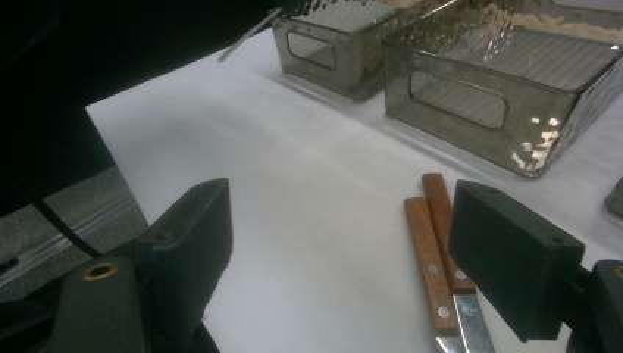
Is the spot at pixel (193, 225) less than 0.14 m away from where the picture was taken?
1) No
2) Yes
2
Is the spot at pixel (185, 87) less than 0.21 m away from where the picture was taken?
1) Yes
2) No
2
Is the spot at pixel (398, 146) less than 0.7 m away from where the picture was taken?
1) Yes
2) No
1
Is the spot at pixel (335, 69) less than 0.8 m away from where the picture was taken?
1) No
2) Yes
2
Is the spot at pixel (341, 124) less than 0.13 m away from where the picture was taken?
1) Yes
2) No
2
Is the spot at pixel (495, 221) less than 0.1 m away from where the picture was taken?
1) No
2) Yes
2
Looking at this photo, what's the depth of the spot at pixel (237, 293)?
1) 0.35 m
2) 0.21 m
2
What's the length of the vector from the spot at pixel (335, 69) to the spot at pixel (193, 225)?
1) 0.56 m
2) 1.00 m
3) 0.31 m
3
